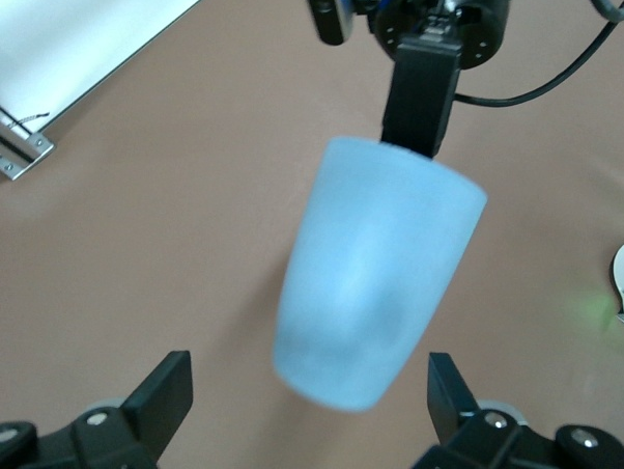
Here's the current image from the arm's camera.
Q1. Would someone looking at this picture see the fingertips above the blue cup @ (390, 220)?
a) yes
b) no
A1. b) no

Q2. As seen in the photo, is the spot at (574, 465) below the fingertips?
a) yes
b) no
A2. a) yes

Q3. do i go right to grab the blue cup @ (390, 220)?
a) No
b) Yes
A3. b) Yes

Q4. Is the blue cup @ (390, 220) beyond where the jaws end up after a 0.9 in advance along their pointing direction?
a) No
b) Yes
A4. b) Yes

